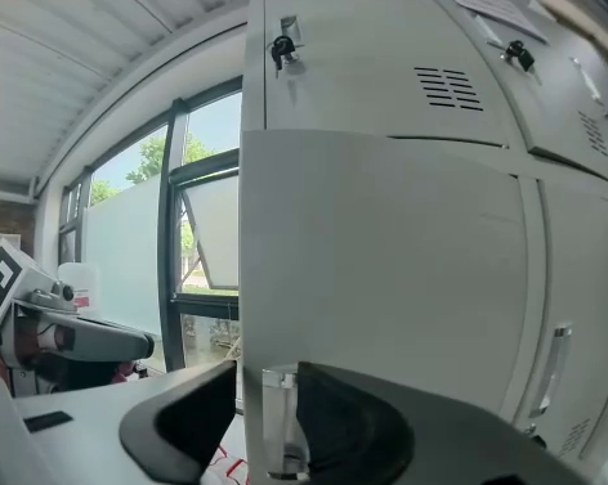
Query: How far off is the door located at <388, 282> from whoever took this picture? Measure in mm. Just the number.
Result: 161
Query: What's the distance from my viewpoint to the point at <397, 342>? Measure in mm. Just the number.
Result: 153
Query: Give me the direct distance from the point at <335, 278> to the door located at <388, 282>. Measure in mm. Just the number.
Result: 45
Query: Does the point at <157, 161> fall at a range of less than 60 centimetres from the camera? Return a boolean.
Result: False
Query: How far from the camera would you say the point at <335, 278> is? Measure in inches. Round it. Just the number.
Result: 7
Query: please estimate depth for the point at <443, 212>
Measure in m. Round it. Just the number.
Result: 0.16
